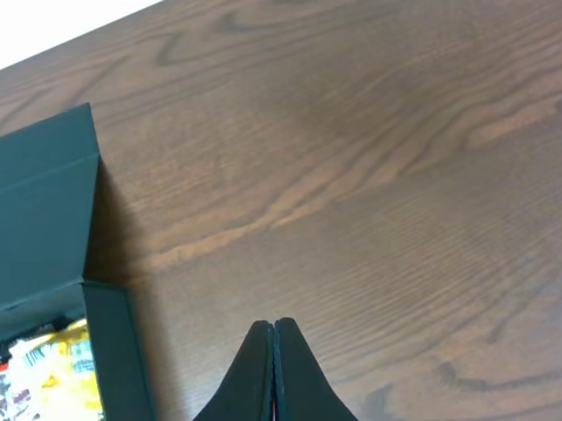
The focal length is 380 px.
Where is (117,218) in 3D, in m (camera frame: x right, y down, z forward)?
(-0.186, 0.009, 0.426)

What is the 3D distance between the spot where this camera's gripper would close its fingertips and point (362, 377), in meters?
0.300

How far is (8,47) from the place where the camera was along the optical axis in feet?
1.639

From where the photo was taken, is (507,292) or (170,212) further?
(170,212)

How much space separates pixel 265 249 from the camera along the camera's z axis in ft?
1.306

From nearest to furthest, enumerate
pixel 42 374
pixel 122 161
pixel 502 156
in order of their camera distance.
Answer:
pixel 42 374, pixel 502 156, pixel 122 161

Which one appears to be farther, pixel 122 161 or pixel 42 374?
pixel 122 161

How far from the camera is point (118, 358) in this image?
0.347 metres

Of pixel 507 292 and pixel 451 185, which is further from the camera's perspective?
pixel 451 185

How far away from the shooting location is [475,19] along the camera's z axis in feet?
1.448

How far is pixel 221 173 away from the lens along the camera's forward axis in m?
0.426

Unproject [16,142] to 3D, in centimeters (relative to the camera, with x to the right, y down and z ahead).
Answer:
(-33.7, -8.7, 46.9)

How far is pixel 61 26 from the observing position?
50.0cm

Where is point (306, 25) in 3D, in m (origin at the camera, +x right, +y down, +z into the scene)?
(0.031, -0.228, 0.465)

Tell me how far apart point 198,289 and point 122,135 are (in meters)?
0.213

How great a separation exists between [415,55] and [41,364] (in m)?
0.508

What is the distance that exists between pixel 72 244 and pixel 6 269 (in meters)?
0.071

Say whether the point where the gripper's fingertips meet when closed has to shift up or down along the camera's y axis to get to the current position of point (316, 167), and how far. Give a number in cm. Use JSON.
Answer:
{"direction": "up", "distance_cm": 8.1}

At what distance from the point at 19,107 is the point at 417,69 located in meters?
0.501

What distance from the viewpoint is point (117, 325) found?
36.3 cm

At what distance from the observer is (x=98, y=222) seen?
42.7cm

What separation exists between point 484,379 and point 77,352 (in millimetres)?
374

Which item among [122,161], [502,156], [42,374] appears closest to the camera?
[42,374]

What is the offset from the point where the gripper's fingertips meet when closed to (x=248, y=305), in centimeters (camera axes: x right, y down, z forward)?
(-2.9, 6.2, 29.0)

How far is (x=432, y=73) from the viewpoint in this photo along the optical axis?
0.430 meters

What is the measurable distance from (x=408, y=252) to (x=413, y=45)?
24.2 cm

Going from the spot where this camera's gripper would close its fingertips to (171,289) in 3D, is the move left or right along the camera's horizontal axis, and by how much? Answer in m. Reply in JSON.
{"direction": "left", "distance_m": 0.112}
